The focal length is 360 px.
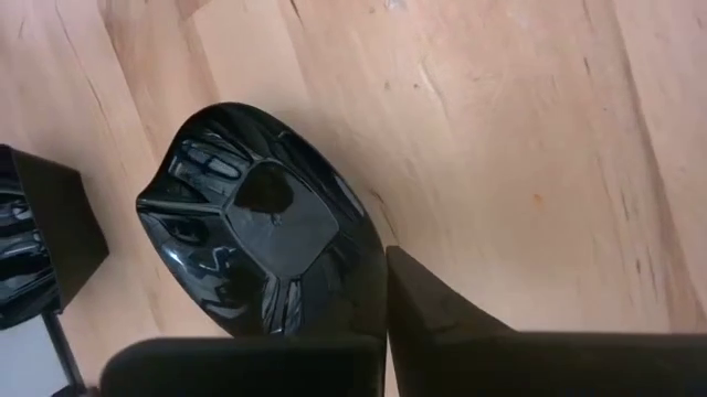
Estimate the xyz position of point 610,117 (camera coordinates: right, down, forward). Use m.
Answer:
(0.071, -0.023, 0.097)

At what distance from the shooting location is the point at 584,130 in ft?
0.33

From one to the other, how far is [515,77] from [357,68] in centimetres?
5.1

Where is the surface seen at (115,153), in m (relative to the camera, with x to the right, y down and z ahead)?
(-0.122, -0.025, 0.185)

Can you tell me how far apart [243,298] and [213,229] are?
27 millimetres

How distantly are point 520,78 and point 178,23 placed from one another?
0.452 feet

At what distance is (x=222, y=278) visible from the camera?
131mm

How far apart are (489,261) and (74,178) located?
0.707 feet

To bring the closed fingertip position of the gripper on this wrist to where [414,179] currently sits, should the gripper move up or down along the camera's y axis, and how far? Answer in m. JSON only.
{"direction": "up", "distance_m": 0.026}

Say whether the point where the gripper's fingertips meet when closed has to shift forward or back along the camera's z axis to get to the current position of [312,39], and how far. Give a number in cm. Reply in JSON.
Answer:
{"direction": "forward", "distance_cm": 1.9}

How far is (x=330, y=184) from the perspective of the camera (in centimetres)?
11.4

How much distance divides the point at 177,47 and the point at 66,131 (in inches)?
3.90

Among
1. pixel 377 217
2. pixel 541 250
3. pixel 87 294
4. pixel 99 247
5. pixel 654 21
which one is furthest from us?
pixel 87 294

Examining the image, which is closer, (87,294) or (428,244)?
(428,244)

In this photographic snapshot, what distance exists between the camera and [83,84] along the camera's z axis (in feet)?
0.60

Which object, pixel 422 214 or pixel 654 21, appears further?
pixel 422 214

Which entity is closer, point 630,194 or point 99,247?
point 630,194

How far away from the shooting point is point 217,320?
134 millimetres

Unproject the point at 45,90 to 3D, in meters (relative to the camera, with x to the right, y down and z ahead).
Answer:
(-0.171, -0.062, 0.199)

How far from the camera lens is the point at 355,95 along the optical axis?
0.12m

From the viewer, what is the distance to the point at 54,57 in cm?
19.0

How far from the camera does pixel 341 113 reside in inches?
5.07

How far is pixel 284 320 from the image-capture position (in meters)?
0.13

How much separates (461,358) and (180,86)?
158 mm

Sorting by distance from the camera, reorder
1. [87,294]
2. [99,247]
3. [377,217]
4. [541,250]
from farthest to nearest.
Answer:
1. [87,294]
2. [99,247]
3. [377,217]
4. [541,250]

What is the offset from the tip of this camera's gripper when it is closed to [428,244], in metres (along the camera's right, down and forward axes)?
(0.016, -0.003, 0.016)

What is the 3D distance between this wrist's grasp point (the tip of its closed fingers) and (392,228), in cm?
2.3
